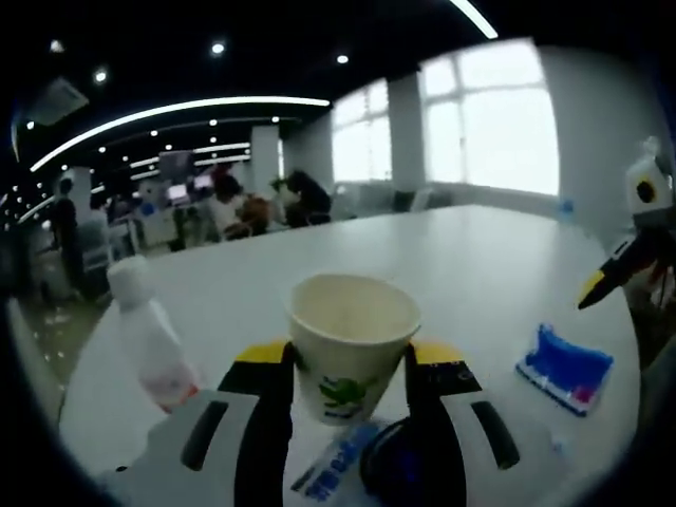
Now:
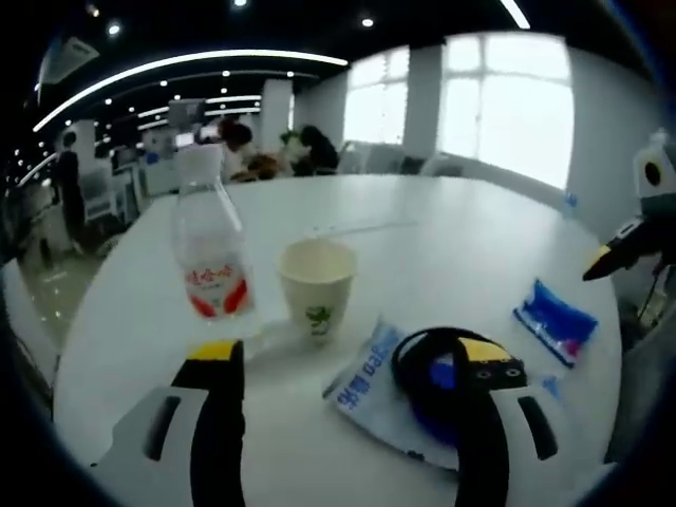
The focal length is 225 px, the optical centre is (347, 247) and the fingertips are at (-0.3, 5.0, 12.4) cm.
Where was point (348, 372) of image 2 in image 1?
[316, 469]
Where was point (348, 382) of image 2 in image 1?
[316, 477]
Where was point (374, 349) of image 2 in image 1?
[344, 444]
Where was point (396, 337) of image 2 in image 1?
[375, 428]
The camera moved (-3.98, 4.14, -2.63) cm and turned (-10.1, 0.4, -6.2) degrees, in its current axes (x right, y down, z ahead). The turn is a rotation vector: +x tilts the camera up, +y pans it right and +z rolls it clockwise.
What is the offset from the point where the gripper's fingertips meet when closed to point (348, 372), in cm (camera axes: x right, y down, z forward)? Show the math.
Match in image 1: (316, 469)
Lens distortion: too large to triangulate
Estimated depth: about 15.2 cm
Right of the camera: about 0.1 cm
Down from the camera: about 9.4 cm
Offset = (right, down, depth) - fingertips = (0.1, 9.4, 15.2) - (-0.3, 5.0, 12.4) = (0.4, 4.4, 2.8) cm
Between the fingers? no
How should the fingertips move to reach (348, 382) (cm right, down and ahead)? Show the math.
Match in image 1: (316, 477)
Lens distortion: too large to triangulate
Estimated depth: about 14.5 cm
Right of the camera: about 0.1 cm
Down from the camera: about 9.9 cm
Offset = (right, down, depth) - fingertips = (0.1, 9.9, 14.5) - (-0.3, 5.0, 12.4) = (0.4, 4.9, 2.1) cm
Between the fingers? no
